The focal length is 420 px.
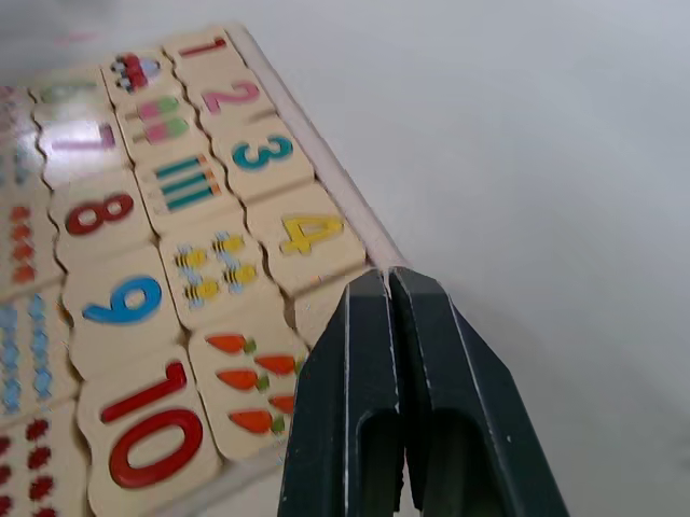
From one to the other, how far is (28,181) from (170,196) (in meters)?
0.053

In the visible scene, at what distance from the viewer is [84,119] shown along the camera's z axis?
6.32 inches

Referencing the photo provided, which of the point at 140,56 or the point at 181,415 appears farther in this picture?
the point at 140,56

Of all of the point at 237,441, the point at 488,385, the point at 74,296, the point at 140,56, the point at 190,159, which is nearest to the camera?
the point at 488,385

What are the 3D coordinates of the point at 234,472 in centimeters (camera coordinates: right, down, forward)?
(-2.3, 5.1, 9.3)

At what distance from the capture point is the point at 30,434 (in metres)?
0.097

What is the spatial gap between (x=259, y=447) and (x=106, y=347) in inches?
1.96

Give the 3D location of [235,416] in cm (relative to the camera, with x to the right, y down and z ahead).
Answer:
(-2.4, 4.0, 9.8)

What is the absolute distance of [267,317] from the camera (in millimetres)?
113

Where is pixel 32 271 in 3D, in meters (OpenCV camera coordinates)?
(-0.091, 0.007, 0.123)

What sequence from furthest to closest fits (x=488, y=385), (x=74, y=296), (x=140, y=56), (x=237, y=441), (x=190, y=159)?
(x=140, y=56) → (x=190, y=159) → (x=74, y=296) → (x=237, y=441) → (x=488, y=385)

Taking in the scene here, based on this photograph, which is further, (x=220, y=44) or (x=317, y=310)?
(x=220, y=44)

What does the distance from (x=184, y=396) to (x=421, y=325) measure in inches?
2.54

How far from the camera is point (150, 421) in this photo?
0.322 feet

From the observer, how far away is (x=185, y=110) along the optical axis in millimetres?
162

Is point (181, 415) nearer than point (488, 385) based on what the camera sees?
No

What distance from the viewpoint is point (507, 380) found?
6.4cm

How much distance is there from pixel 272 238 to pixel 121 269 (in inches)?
1.78

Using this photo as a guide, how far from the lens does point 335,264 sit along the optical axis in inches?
4.82

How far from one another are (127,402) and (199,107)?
11.3 centimetres

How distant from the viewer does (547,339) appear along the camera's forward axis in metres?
0.111

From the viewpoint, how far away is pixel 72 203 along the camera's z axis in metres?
0.137

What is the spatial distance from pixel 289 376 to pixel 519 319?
0.215ft
